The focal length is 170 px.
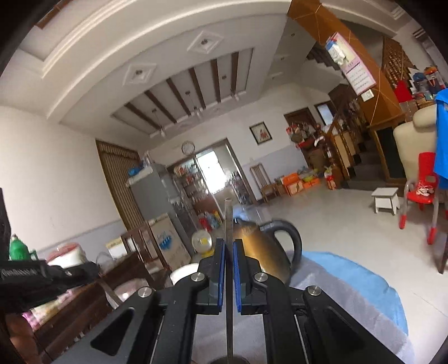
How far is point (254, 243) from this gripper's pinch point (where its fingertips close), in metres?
0.288

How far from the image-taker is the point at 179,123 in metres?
3.869

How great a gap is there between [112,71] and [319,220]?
10.503ft

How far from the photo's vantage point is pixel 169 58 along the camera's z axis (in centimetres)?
161.6

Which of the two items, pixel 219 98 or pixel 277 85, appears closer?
pixel 219 98

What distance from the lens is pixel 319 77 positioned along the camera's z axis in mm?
3588

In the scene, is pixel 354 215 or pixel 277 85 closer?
pixel 354 215

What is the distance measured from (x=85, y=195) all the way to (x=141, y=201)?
122.0cm

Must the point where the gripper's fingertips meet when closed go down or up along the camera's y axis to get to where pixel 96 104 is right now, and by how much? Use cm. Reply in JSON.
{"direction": "up", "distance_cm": 134.0}

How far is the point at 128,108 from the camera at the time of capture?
2.246 meters

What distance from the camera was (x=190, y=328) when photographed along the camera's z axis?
0.053m

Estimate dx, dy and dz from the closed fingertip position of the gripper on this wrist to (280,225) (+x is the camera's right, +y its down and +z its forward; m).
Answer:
(0.137, 0.036, 0.295)

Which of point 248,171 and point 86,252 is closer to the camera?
point 86,252

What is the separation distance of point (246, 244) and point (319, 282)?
22.3cm

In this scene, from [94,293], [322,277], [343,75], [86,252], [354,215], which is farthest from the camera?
[343,75]

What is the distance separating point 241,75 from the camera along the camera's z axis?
2899 mm

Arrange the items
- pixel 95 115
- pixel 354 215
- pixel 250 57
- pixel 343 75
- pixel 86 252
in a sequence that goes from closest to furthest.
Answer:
pixel 86 252, pixel 354 215, pixel 95 115, pixel 250 57, pixel 343 75

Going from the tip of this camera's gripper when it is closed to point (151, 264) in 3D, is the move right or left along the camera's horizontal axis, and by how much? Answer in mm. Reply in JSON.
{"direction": "left", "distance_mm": 728}

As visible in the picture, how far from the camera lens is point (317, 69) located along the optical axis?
329.3 centimetres

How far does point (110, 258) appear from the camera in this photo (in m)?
1.669

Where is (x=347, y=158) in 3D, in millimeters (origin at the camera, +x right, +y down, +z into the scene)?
(2176, -707, 2476)

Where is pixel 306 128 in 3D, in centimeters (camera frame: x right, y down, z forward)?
(243.3, -209.7, 452.9)

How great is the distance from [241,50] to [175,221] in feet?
10.348

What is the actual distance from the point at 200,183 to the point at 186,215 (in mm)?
1495

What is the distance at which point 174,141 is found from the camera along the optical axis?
14.848 feet

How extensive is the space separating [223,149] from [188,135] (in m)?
1.069

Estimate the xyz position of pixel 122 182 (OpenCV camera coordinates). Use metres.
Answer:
(-1.886, -0.277, 2.702)
